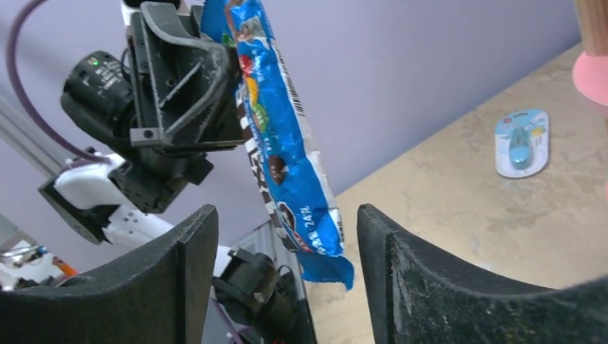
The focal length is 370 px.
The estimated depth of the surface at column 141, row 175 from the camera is 33.9 centimeters.
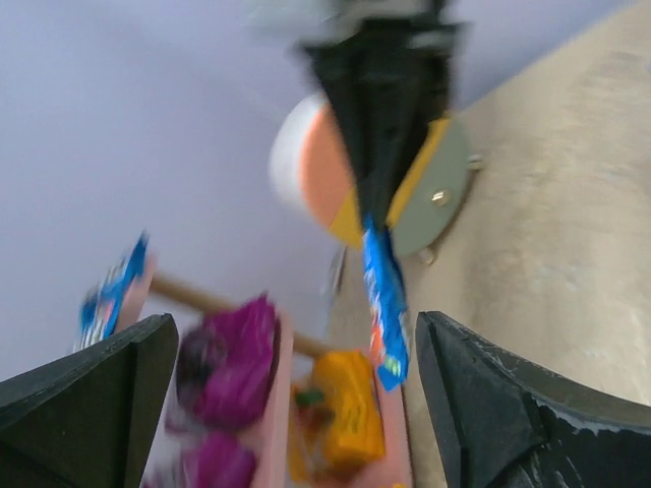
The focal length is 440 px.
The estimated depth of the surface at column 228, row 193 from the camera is 76.9 centimeters.
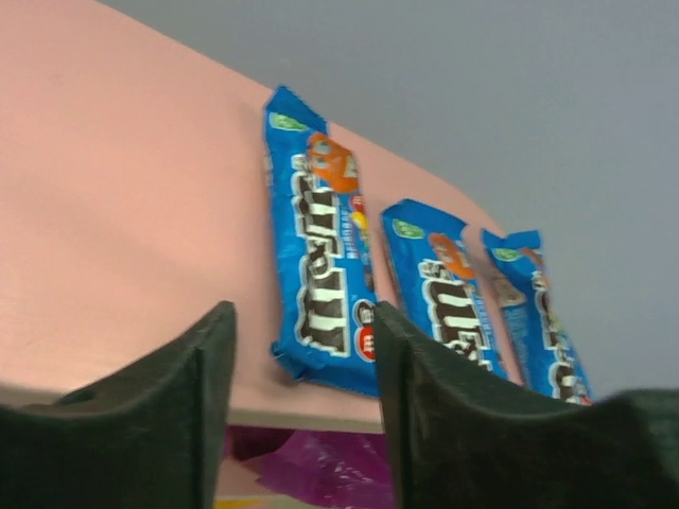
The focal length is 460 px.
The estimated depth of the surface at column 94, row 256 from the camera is 13.3 centimeters.
